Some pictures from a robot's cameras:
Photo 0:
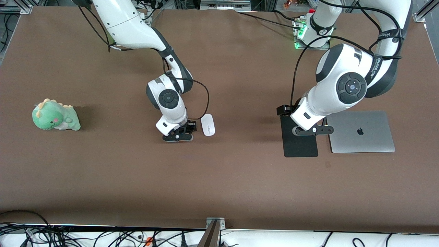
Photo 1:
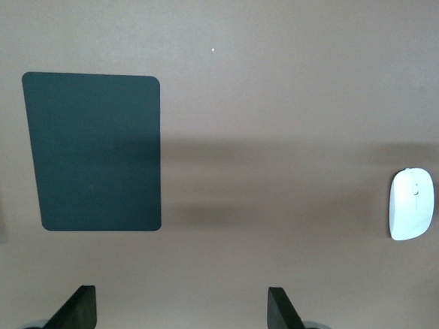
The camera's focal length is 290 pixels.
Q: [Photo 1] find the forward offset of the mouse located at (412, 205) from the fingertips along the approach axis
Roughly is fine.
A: 25 cm
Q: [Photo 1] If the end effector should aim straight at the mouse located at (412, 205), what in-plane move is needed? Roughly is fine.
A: right by 31 cm / up by 1 cm
